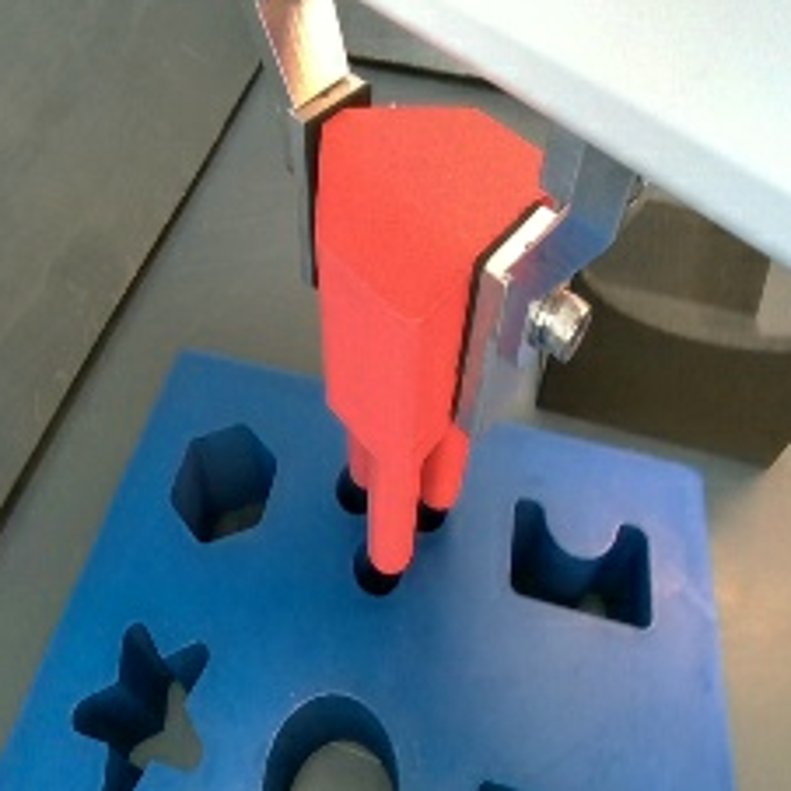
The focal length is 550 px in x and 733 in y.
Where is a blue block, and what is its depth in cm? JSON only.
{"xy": [540, 712], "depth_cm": 17.9}
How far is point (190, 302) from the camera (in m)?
0.34
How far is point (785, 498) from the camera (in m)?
0.27
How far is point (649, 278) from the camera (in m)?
0.32
